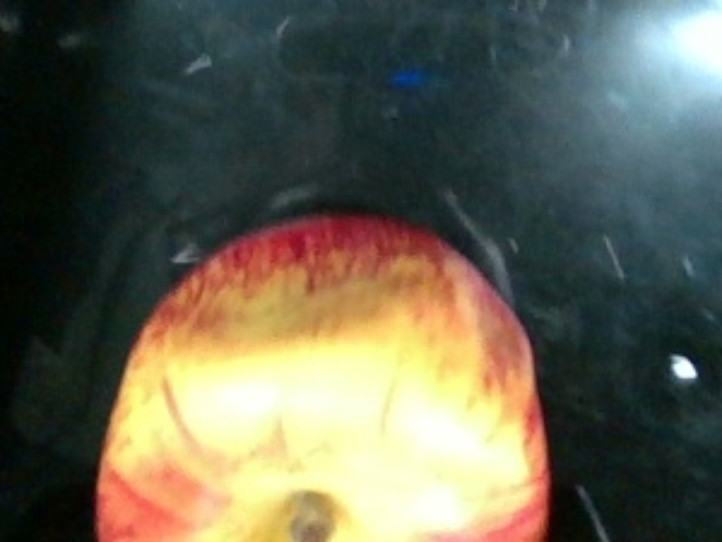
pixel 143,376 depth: 13.1 centimetres
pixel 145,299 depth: 18.9 centimetres
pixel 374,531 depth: 12.7 centimetres
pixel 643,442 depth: 18.6 centimetres
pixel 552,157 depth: 17.5 centimetres
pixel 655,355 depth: 18.2 centimetres
